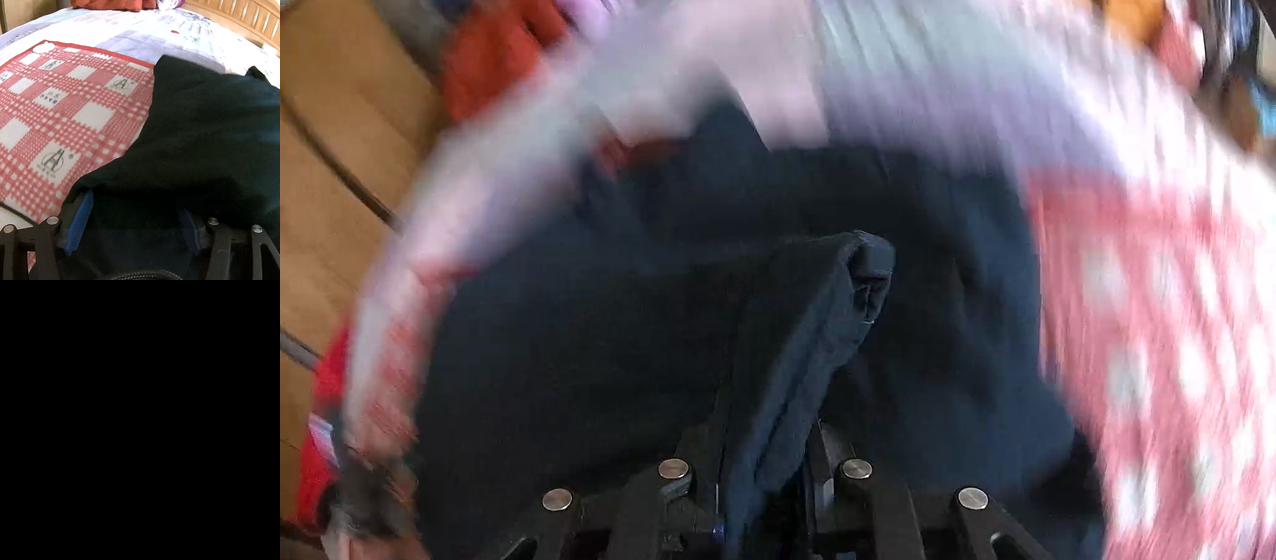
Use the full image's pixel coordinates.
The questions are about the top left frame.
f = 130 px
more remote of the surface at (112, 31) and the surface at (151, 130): surface at (112, 31)
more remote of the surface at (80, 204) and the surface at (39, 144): surface at (39, 144)
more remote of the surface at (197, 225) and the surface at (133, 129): surface at (133, 129)
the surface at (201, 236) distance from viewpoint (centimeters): 5.9
